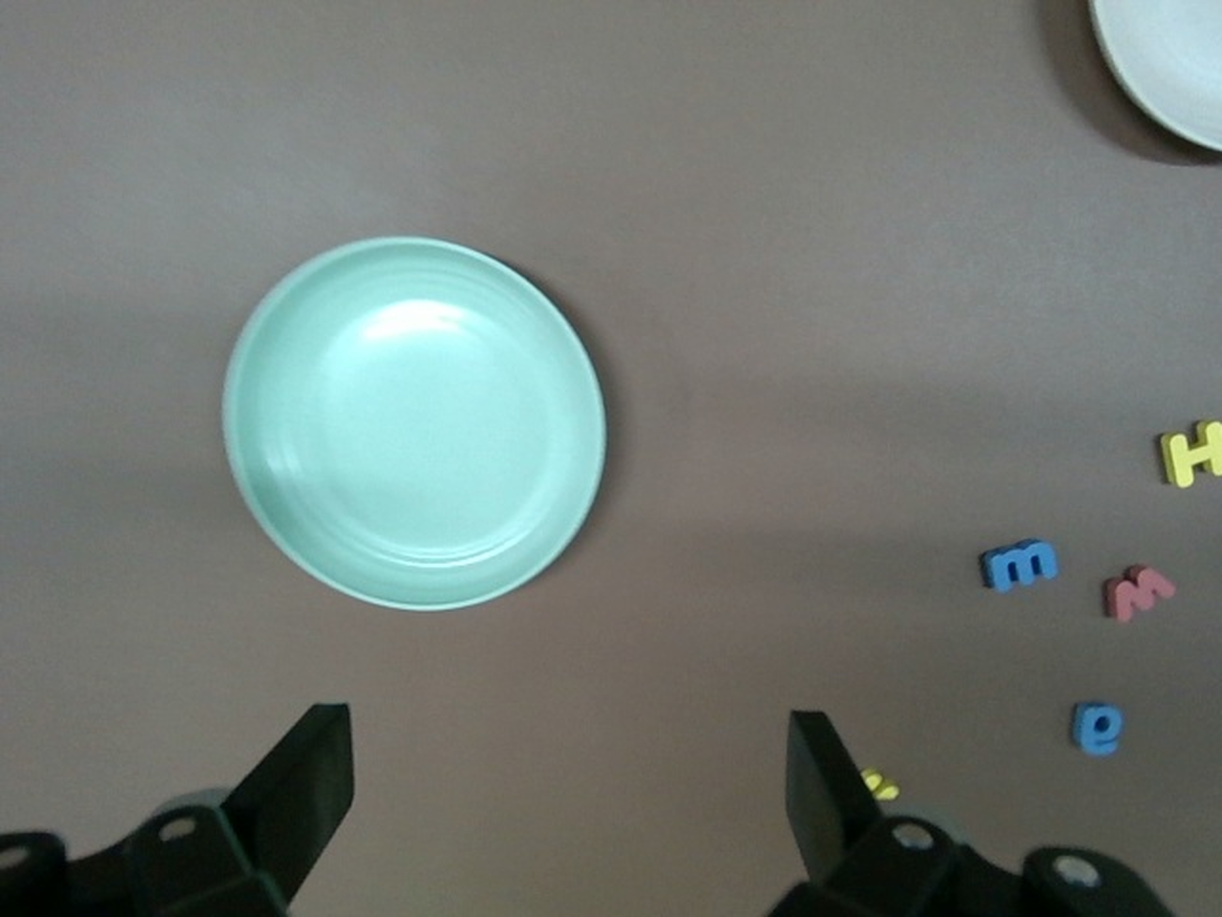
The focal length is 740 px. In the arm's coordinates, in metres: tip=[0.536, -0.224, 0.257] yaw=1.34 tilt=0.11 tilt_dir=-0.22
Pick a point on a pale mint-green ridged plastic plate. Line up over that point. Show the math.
Pale mint-green ridged plastic plate: at (417, 425)
Going straight down, the gripper lands at: (596, 495)
Gap right in the image ~ -0.100 m
Gap up in the image ~ 0.037 m
Image right, in the arm's axes = (cos(yaw), sin(yaw)) = (cos(1.34), sin(1.34)) = (0.229, 0.973)
Image up, in the arm's axes = (-sin(yaw), cos(yaw)) = (-0.973, 0.229)
Move = gap right * image right + gap up * image up = -0.100 * (0.229, 0.973) + 0.037 * (-0.973, 0.229) = (-0.059, -0.089) m
New position = tip + move = (0.536, -0.224) + (-0.059, -0.089) = (0.477, -0.313) m
Length of the move = sqrt((-0.059)**2 + (-0.089)**2) = 0.107 m
Already lined up (within 0.02 m)? 0.107 >= 0.02, so no
